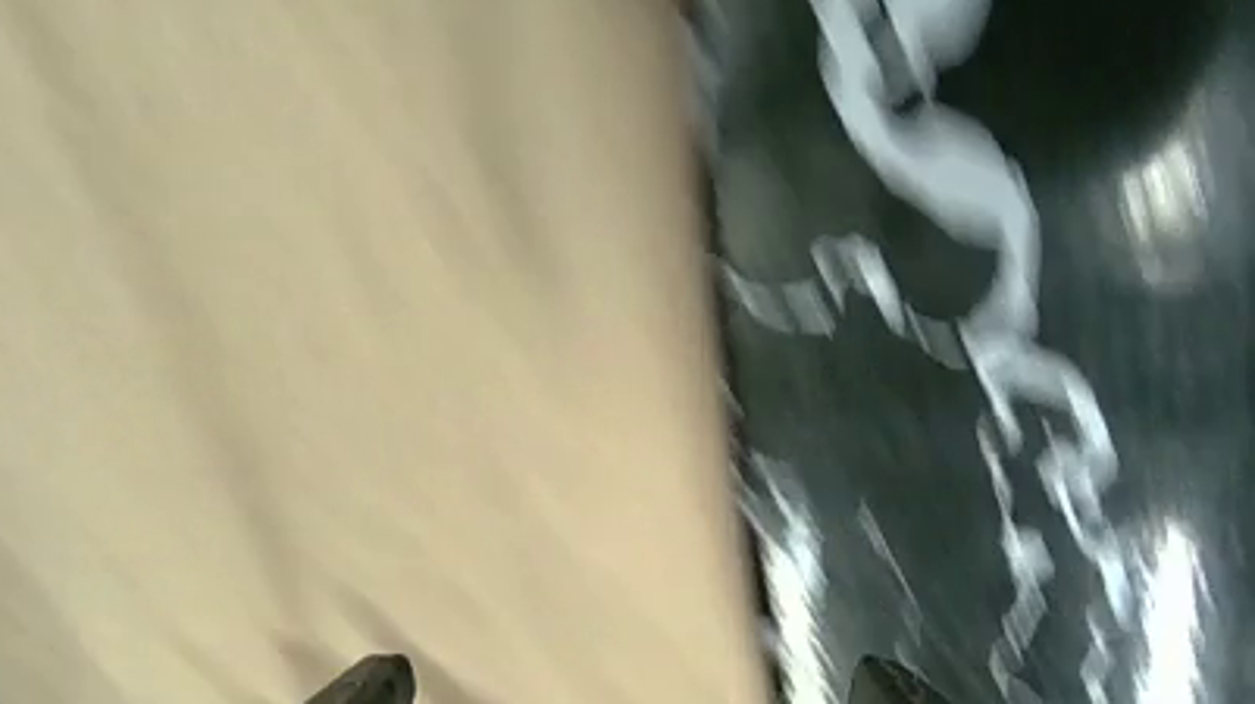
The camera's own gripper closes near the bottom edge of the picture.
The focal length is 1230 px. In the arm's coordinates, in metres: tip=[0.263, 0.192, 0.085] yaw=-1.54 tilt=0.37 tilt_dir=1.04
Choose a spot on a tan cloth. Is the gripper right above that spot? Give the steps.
Tan cloth: at (161, 173)
Spot straight below the gripper: (767, 383)
Offset right in the picture ≈ -0.105 m
Offset up in the picture ≈ 0.027 m
Picture right, in the arm's axes = (cos(yaw), sin(yaw)) = (cos(-1.54), sin(-1.54)) = (0.031, -1.000)
Picture up, in the arm's axes = (-sin(yaw), cos(yaw)) = (1.000, 0.031)
Move = offset right × picture right + offset up × picture up = -0.105 × (0.031, -1.000) + 0.027 × (1.000, 0.031) = (0.024, 0.106) m
New position = tip + move = (0.263, 0.192) + (0.024, 0.106) = (0.287, 0.298) m
Length of the move = √(0.024² + 0.106²) = 0.109 m
Lined up (within 0.02 m)? 0.109 ≥ 0.02, so no
